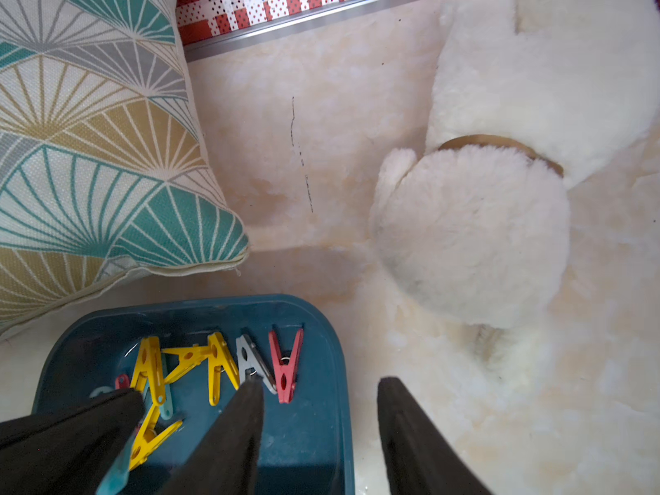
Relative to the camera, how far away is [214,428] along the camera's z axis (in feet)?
0.227

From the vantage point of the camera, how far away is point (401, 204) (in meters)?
0.181

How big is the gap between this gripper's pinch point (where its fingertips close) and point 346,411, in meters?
0.095

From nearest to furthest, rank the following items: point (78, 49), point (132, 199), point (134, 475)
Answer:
point (132, 199) → point (78, 49) → point (134, 475)

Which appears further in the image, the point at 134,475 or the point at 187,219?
the point at 134,475

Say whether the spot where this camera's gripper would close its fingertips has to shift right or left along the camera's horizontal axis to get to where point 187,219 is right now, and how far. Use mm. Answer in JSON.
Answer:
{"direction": "left", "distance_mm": 92}

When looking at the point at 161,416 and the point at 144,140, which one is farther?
the point at 161,416

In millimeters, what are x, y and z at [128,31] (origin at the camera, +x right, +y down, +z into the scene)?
(-182, -181, 238)

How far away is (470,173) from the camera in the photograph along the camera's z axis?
0.170 m

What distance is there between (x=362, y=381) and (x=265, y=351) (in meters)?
0.090

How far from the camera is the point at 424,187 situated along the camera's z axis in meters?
0.177

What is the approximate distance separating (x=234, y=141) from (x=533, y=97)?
291 millimetres

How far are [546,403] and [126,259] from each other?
0.330 meters

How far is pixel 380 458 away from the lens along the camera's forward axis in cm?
22.3

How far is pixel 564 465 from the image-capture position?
20.9cm

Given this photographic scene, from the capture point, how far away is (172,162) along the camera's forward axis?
0.631 feet

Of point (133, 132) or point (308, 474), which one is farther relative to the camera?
point (308, 474)

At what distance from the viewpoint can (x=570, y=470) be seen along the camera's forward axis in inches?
8.16

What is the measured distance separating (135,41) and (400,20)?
0.992 feet

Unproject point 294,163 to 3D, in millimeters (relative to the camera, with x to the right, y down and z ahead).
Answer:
(-41, -89, 312)

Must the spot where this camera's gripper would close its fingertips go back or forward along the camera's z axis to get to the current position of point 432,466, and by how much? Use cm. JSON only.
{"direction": "back", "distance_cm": 3.5}

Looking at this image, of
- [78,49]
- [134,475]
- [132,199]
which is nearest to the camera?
[132,199]

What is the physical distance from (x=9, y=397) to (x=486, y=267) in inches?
18.42

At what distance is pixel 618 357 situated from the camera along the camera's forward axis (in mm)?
223

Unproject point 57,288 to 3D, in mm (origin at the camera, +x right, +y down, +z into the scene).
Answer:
(-206, 29, 199)

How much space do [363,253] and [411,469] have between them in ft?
0.686

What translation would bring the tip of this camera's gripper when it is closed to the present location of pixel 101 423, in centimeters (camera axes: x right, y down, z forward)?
(-11.4, 3.5, 4.2)
